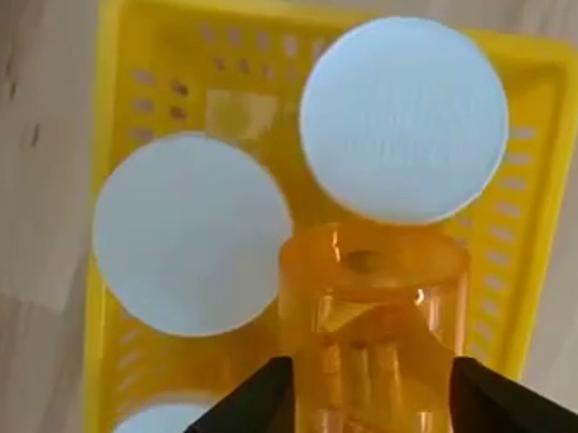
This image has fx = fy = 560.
the white cap at [404, 110] to the yellow basket at [209, 52] straight line (cm):
5.8
the white cap at [404, 110] aperture needed (cm):
4.5
the white cap at [404, 110] depth value (cm):
11.9
viewer distance to the yellow basket at [209, 52] (cm):
14.4
